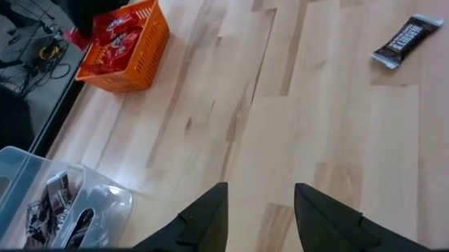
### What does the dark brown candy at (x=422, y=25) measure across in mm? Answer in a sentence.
From the image, the width of the dark brown candy at (x=422, y=25) is estimated at 27 millimetres.

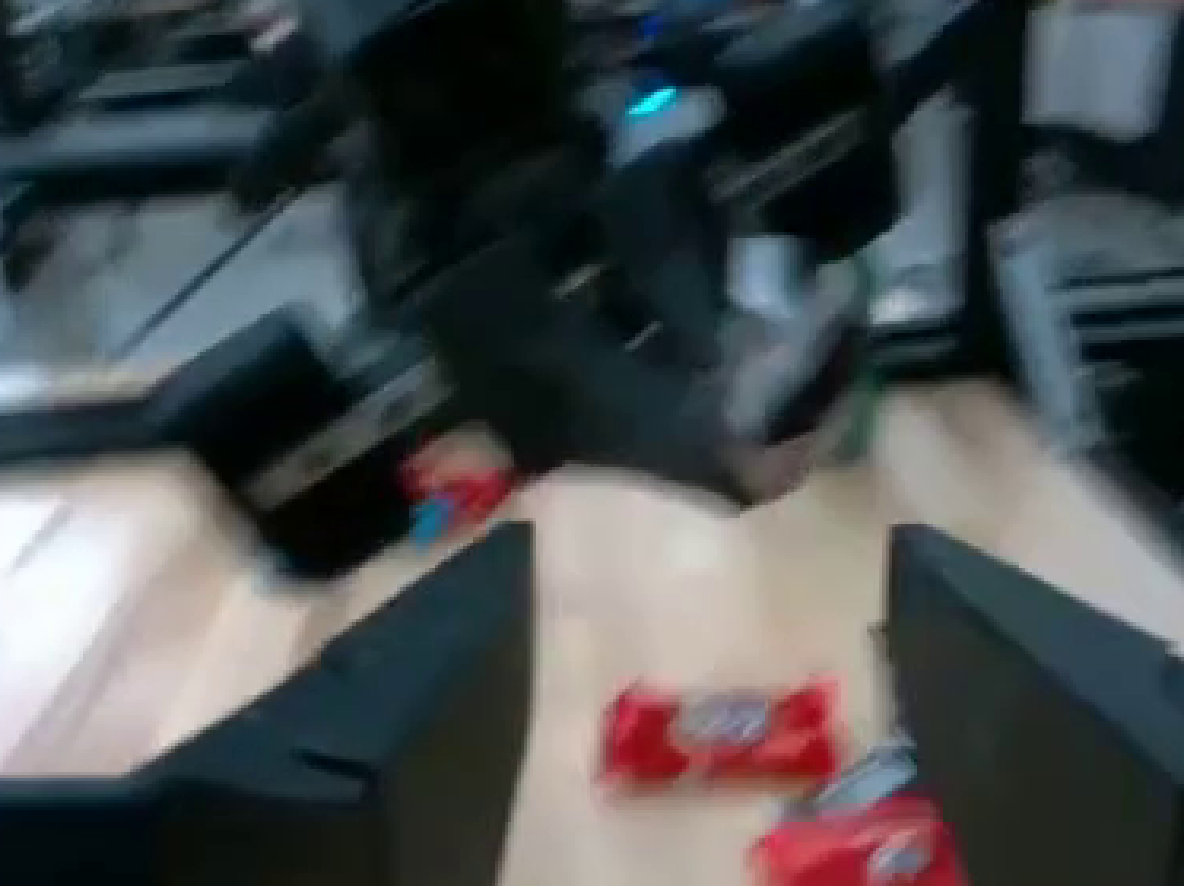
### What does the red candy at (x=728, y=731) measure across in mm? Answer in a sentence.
From the image, the width of the red candy at (x=728, y=731) is estimated at 29 millimetres.

